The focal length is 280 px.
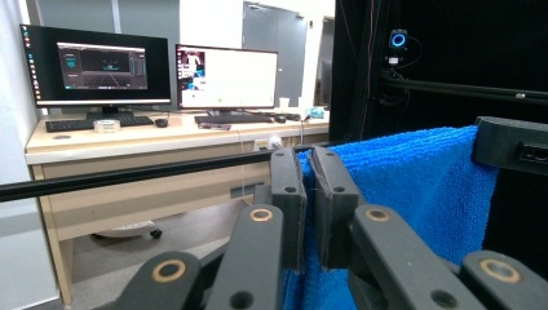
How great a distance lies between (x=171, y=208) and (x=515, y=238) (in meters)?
1.45

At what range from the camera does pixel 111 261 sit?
4.879 ft

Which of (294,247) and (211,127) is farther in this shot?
(211,127)

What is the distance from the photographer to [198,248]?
5.377 feet

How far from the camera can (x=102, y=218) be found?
1.22 meters

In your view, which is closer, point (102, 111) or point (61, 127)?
point (61, 127)

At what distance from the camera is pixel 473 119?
44.19 inches

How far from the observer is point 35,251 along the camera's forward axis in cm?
107.7

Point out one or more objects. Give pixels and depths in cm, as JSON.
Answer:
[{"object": "blue towel", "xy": [414, 194], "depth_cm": 14.2}]

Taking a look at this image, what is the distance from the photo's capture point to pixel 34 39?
3.984 feet

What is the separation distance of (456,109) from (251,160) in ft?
2.92

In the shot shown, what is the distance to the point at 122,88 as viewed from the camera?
143.1 cm

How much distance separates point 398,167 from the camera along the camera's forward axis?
0.401ft

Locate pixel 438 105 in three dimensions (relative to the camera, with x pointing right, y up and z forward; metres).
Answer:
(0.736, 0.219, 1.235)

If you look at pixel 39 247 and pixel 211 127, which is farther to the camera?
pixel 211 127

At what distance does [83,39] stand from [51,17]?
285 mm

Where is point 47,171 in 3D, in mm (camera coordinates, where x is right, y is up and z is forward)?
(-848, -63, 1041)

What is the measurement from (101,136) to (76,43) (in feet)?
1.63
